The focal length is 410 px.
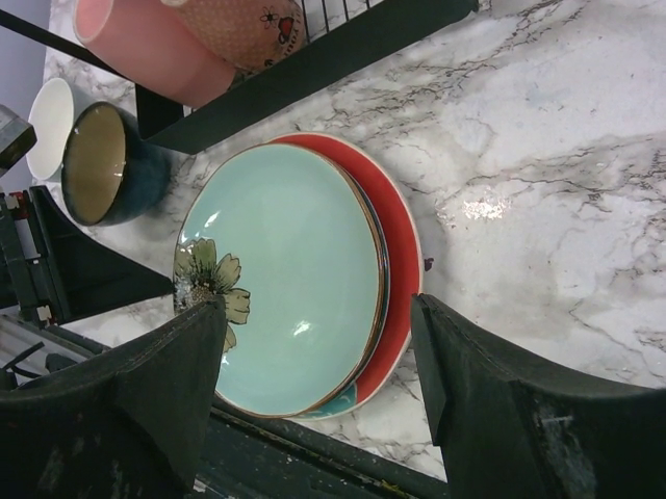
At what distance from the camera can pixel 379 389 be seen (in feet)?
0.86

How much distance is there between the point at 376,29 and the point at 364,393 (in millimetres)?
232

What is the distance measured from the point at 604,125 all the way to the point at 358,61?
0.16 metres

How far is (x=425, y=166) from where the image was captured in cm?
28.2

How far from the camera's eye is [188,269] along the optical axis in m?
0.35

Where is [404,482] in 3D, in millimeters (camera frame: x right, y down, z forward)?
(47, 159, 279)

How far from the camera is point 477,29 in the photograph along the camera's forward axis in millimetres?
268

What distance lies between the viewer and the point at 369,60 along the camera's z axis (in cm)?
28.6

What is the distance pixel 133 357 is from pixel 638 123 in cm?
26.2

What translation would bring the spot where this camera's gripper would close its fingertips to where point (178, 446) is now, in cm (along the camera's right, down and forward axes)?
(-3.4, 3.0, -4.7)

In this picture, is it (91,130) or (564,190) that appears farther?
(91,130)

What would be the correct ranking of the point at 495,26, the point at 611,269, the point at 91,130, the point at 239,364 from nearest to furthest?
the point at 611,269
the point at 495,26
the point at 239,364
the point at 91,130

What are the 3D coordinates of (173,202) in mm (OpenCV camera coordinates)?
(-173, -54, 432)

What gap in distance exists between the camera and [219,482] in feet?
1.22

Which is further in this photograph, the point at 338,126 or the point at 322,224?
the point at 338,126

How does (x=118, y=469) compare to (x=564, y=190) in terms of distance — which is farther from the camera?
(x=564, y=190)

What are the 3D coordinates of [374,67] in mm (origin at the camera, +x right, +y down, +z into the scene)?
(29, -141, 309)

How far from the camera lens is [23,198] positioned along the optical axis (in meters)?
0.28

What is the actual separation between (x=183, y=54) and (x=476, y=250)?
0.26 meters

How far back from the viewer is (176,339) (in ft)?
0.34

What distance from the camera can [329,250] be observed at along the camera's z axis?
0.929 ft

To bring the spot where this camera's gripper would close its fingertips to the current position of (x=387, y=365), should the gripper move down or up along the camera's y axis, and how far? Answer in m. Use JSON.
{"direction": "down", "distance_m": 0.052}

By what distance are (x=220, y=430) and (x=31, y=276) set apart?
0.679ft

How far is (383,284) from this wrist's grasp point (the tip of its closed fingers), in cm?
10.7

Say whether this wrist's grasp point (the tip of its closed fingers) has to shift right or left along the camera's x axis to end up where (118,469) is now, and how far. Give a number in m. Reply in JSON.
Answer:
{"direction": "left", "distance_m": 0.035}

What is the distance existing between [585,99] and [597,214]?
0.07 metres

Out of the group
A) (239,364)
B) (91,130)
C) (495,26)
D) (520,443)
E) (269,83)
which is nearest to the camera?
(520,443)
